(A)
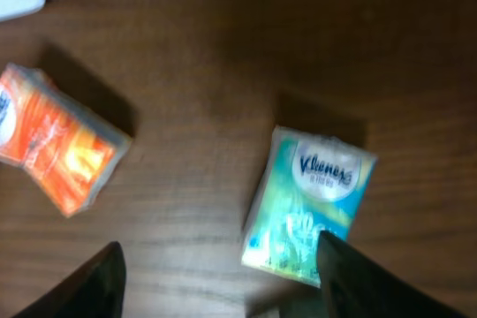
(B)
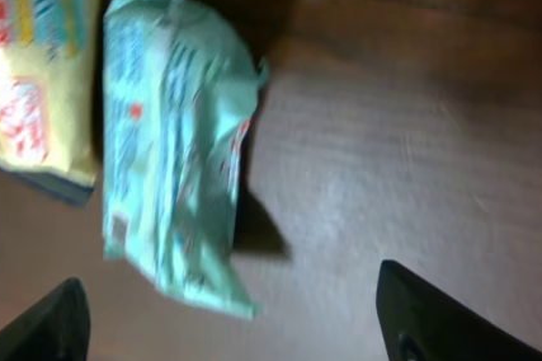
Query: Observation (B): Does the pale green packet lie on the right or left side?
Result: Left
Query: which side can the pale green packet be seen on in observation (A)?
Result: Right
